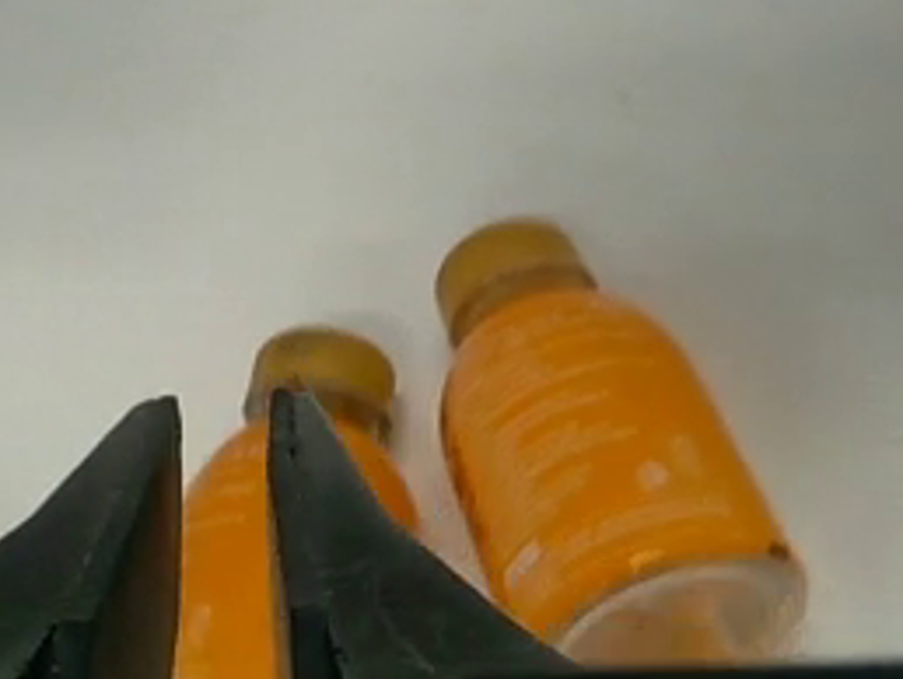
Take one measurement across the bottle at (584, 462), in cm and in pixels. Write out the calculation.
Actual size ≈ 5.8 cm
Edge pixels: (471, 522), (710, 396)
Size in pixels = √((710 − 471)² + (522 − 396)²) = 270 px
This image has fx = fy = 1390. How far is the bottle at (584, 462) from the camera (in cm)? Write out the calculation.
Distance from the camera = focal length × actual size / size in pixels = 1390 × 5.8 / 270 = 29.9 cm
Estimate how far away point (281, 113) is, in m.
0.446
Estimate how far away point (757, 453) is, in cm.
33.2
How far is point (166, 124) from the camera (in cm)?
47.0
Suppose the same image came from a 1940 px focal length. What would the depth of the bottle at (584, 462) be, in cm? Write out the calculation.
Distance from the camera = focal length × actual size / size in pixels = 1940 × 5.8 / 270 = 41.7 cm
